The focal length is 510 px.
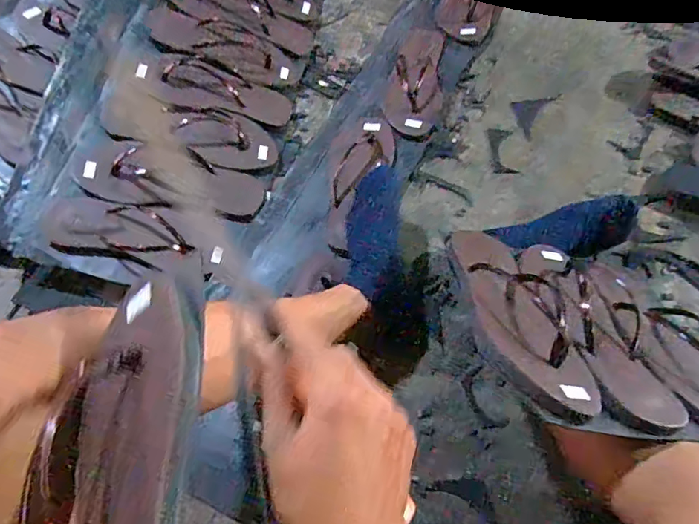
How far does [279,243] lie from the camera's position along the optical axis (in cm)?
69.3

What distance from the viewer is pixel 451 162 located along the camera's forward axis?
76.3 centimetres

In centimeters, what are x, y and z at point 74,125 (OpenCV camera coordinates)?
(-39.2, -19.4, 72.1)

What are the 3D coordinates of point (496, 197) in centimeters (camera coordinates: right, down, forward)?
(21.4, -9.3, 73.5)

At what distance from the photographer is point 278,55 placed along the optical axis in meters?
0.855

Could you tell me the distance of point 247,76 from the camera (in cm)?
81.4

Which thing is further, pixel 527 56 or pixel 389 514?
pixel 527 56

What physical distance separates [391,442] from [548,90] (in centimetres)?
73.9

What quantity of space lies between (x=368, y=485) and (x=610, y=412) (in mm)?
247

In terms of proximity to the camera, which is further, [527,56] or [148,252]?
[527,56]

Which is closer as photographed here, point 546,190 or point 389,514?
point 389,514

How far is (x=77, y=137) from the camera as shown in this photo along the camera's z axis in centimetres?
71.2

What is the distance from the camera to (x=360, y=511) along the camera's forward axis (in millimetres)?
255

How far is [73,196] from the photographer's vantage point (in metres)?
0.665

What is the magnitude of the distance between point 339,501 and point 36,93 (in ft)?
2.496

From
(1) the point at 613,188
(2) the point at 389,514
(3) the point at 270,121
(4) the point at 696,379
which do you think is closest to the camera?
(2) the point at 389,514

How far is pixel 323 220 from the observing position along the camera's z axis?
0.710 m

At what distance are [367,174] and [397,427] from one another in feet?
1.603

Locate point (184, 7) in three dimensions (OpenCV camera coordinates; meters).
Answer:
(-0.267, -0.413, 0.818)

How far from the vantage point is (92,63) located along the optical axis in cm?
76.1

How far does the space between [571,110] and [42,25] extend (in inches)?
32.77

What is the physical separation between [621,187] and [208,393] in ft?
2.219

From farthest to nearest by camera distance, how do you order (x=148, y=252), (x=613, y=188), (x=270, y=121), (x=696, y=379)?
(x=270, y=121) → (x=613, y=188) → (x=148, y=252) → (x=696, y=379)
